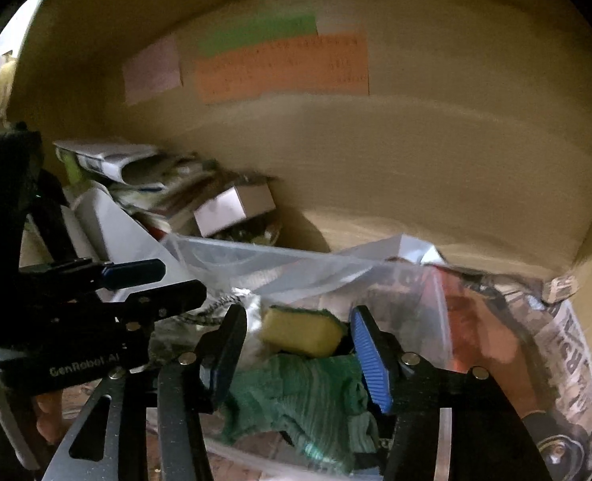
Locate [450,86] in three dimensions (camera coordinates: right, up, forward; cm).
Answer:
(14.1, 14.4, 15.9)

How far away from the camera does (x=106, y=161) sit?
20.2cm

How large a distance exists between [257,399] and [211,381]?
0.231 feet

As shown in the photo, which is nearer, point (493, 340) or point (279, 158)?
point (493, 340)

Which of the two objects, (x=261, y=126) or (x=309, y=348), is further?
(x=261, y=126)

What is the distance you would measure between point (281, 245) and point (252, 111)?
0.19 meters

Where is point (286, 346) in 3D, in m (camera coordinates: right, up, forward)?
(-0.006, -0.070, 0.152)

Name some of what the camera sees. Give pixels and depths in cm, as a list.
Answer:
- bin [264,254]: 20.8 cm
- yellow-and-green sponge [299,329]: 15.3 cm
- crumpled green cloth [304,394]: 10.8 cm

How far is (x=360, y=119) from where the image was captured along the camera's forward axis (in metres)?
0.22

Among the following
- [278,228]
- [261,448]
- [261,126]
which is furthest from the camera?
[278,228]

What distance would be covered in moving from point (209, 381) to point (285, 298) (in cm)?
18.7

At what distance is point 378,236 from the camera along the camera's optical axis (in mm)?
288

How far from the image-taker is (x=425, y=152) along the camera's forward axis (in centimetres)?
20.9

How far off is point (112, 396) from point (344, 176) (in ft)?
0.88

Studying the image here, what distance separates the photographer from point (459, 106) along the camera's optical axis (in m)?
0.17

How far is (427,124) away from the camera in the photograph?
0.630ft

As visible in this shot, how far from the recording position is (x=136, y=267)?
0.16m

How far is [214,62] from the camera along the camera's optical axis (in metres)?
0.23
